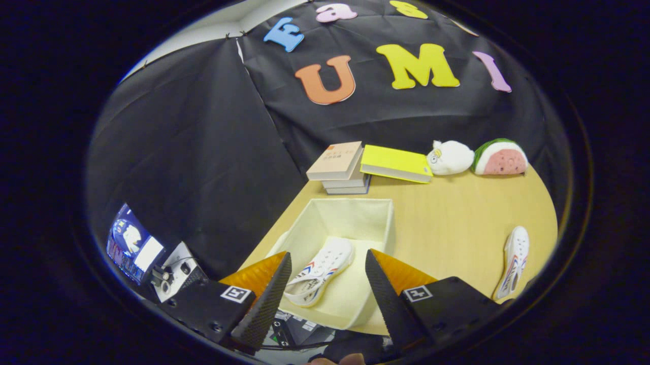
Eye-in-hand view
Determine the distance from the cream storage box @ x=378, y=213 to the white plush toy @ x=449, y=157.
41.6 cm

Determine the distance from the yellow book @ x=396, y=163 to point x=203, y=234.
101.2 cm

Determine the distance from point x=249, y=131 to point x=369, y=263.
98.3 cm

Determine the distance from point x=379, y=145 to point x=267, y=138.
67.5 cm

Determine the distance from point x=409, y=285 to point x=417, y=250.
33.7 cm

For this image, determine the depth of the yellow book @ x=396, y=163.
54.1 cm

